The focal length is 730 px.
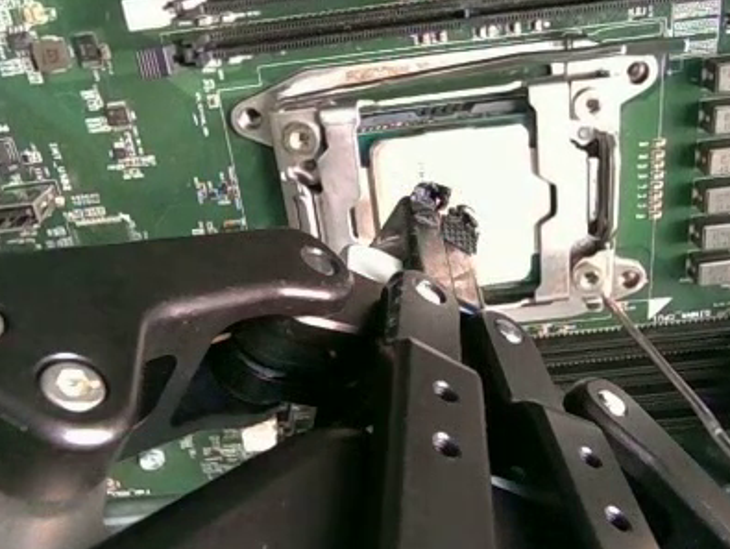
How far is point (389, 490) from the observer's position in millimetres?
76

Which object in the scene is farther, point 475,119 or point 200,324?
point 475,119

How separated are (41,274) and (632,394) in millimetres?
179

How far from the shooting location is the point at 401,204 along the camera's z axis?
0.17 metres

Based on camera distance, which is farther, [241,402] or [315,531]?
[241,402]

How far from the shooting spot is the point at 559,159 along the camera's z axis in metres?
0.18

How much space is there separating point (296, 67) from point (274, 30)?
0.01m

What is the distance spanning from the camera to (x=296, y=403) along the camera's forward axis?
11.3 cm

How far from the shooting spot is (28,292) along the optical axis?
0.266 feet

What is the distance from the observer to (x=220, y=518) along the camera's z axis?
0.07 m

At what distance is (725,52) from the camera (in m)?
0.17

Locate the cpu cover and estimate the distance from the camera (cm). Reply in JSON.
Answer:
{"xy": [304, 159], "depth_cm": 17.9}

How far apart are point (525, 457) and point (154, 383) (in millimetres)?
50

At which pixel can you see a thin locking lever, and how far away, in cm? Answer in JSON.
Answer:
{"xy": [688, 394], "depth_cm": 20.9}

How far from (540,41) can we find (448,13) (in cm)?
2.3

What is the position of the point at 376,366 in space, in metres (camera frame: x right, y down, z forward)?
(0.002, 0.013, 0.106)

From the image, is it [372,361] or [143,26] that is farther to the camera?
[143,26]

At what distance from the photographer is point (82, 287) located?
85 mm

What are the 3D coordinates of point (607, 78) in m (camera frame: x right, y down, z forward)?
(0.057, -0.046, 0.172)
